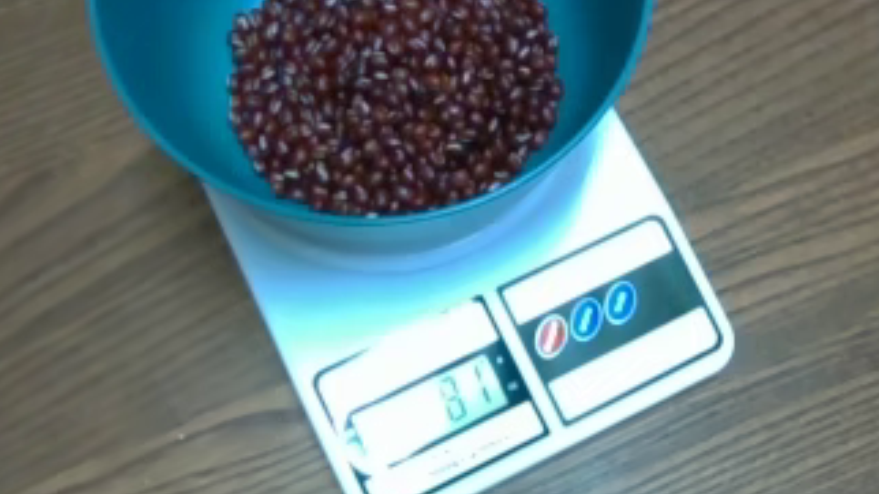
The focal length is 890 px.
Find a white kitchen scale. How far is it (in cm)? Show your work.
Location: (479, 350)
Opposite edges: (287, 370), (665, 198)
Size in the image = √((665 − 287)² + (370 − 198)²) = 415 px
Physical size ≈ 15.2 cm
Distance from the camera = focal length × physical size / size in the image = 890 × 15.2 / 415 = 32.6 cm
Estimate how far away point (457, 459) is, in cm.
31.3
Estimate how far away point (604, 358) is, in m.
0.32
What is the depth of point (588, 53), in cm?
30.4
